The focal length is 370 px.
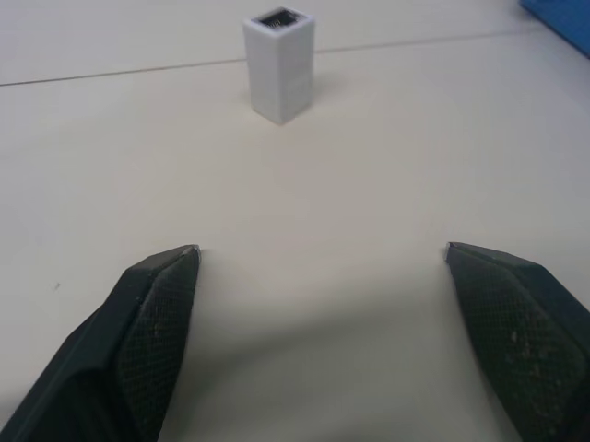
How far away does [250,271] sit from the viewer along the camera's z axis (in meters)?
0.10

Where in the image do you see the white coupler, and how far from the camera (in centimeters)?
[279,64], 12.0 centimeters

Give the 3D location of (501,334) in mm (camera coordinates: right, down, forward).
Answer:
(42, 23, 73)

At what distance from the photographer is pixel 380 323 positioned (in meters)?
0.09

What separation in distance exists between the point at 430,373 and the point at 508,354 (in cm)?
2.0

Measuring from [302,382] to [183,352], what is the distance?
0.03 m

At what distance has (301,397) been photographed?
8.0 cm

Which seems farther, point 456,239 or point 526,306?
point 456,239

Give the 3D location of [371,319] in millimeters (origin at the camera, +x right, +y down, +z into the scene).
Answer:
(19, 25, 92)

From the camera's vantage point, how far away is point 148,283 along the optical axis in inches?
2.78

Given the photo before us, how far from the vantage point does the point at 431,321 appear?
3.63 inches

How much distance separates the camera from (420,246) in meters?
0.11

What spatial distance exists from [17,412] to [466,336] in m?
0.09

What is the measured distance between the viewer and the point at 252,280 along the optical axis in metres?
0.10

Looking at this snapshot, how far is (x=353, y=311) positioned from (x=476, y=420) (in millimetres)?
35

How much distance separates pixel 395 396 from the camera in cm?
8.1

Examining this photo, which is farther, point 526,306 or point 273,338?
point 273,338
